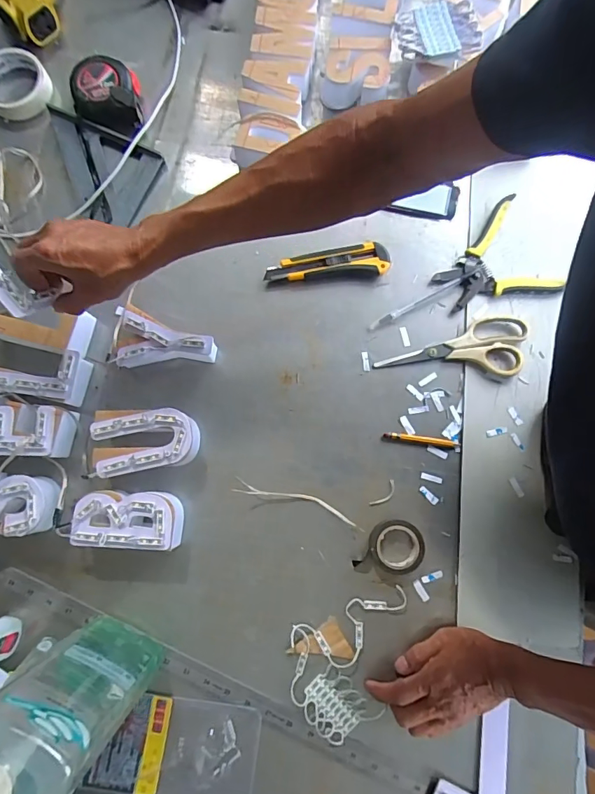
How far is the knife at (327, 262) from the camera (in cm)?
58.0
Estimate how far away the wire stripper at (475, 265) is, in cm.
58.2
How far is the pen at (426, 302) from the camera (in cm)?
57.0
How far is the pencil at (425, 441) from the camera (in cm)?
54.9
